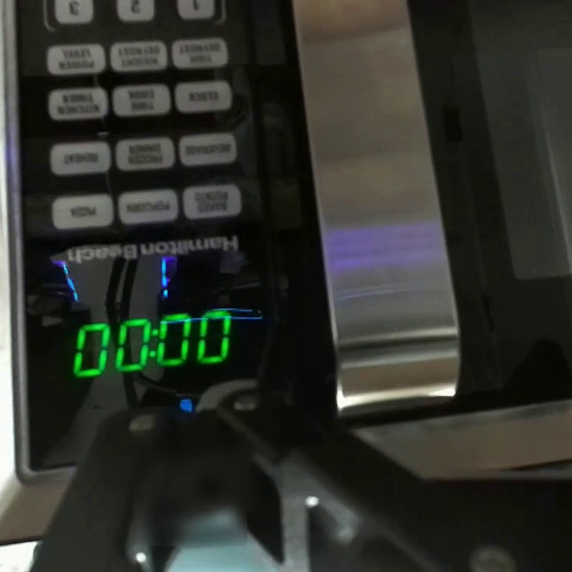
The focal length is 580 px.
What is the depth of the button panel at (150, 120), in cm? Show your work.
Actual size: about 7.1 cm
Opposite edges: (21, 120), (259, 120)
Size in the image = 259 - 21 = 238 px
Distance = focal length * actual size / size in the image = 580 * 7.1 / 238 = 17.3 cm
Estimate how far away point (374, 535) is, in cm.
7.8
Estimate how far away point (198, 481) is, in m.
0.112
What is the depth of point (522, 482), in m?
0.095
